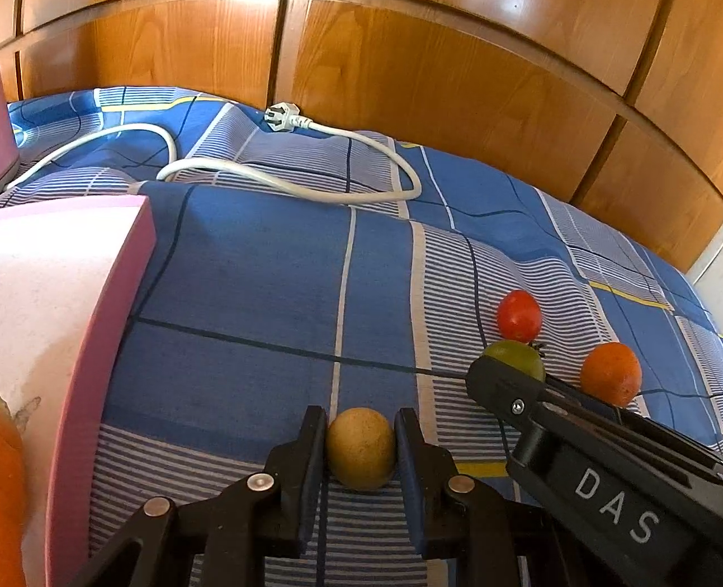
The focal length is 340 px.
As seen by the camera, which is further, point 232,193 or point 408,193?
point 408,193

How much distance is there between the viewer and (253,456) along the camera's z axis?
0.11m

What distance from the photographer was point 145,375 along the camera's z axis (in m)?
0.12

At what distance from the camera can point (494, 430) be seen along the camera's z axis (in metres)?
0.14

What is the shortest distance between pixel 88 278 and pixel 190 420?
6.9 centimetres

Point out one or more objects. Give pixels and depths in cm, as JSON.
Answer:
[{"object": "yellowish fruit", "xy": [359, 455], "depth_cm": 10.1}, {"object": "pink box", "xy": [98, 361], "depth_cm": 9.5}]

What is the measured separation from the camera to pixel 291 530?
0.201 ft

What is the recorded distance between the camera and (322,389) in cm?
13.4

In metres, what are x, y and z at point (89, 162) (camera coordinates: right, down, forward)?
(-0.210, -0.109, 0.192)

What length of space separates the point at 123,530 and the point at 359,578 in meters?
0.08

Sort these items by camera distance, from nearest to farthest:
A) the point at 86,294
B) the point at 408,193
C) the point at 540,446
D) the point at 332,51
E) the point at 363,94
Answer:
the point at 540,446
the point at 86,294
the point at 408,193
the point at 332,51
the point at 363,94

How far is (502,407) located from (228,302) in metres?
0.12

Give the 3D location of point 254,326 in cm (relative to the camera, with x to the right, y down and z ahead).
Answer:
(-4.7, 1.4, 14.7)

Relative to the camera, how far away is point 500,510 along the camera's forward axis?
0.207 feet

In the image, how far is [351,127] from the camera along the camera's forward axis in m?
0.34

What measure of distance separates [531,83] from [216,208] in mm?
339

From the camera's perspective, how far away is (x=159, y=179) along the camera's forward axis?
181 millimetres

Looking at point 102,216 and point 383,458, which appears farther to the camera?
point 102,216
